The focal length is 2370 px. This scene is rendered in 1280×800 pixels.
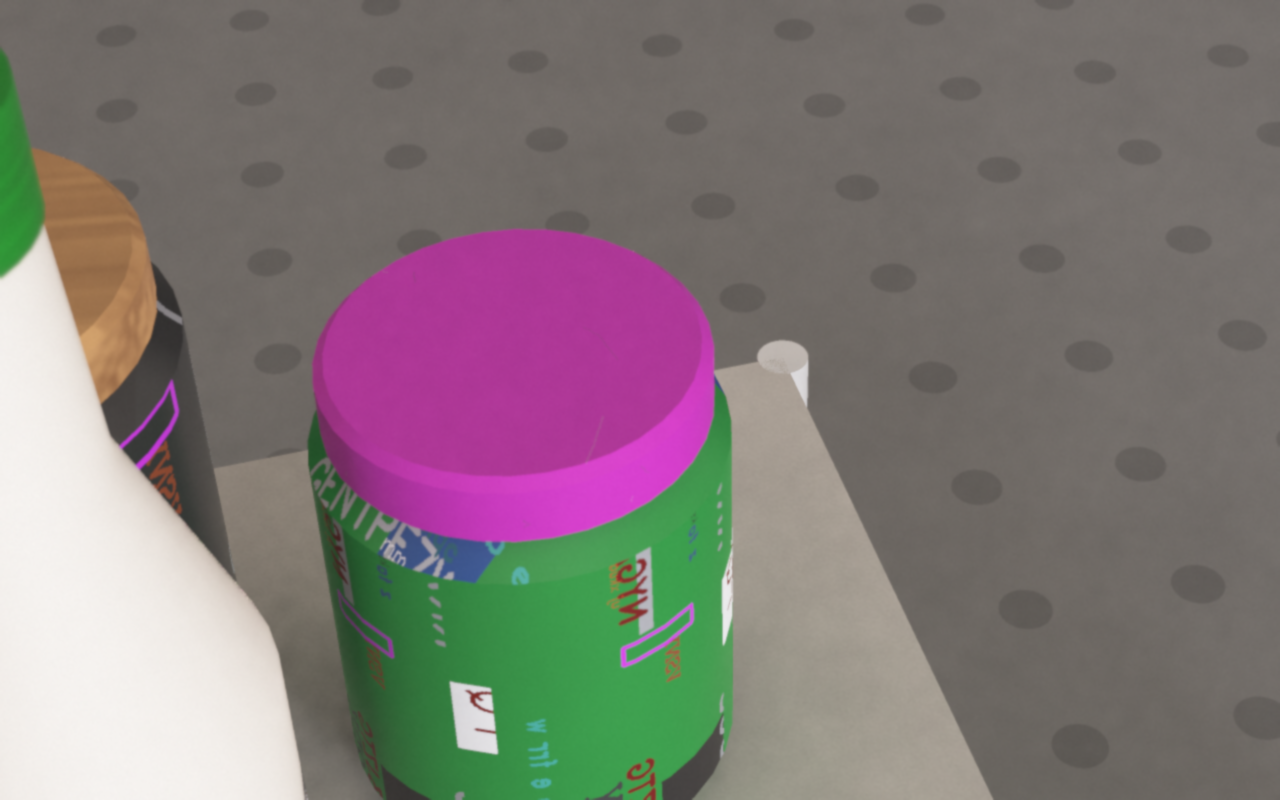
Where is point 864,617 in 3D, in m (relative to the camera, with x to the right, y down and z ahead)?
(0.047, 0.045, 0.494)

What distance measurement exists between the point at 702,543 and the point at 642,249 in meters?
0.538

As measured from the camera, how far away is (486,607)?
15.62 inches

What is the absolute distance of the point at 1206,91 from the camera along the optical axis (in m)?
1.012

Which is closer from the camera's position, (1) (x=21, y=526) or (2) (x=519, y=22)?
(1) (x=21, y=526)

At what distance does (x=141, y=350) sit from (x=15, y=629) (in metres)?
0.137

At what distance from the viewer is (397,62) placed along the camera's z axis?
1047 millimetres

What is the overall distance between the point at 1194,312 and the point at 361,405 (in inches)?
22.42

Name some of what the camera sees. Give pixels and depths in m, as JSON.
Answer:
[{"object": "jar", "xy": [527, 522], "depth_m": 0.388}]

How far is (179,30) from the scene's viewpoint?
1072 mm

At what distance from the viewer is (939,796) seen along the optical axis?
0.458 m

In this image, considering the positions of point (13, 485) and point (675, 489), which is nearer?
point (13, 485)

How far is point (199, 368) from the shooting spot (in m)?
0.896

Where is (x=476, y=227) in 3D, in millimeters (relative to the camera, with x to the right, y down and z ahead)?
(-66, -70, 956)

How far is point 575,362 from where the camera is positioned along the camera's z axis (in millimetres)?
404

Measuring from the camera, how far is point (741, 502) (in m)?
0.521

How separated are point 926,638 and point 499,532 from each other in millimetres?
415

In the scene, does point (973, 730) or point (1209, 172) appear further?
point (1209, 172)
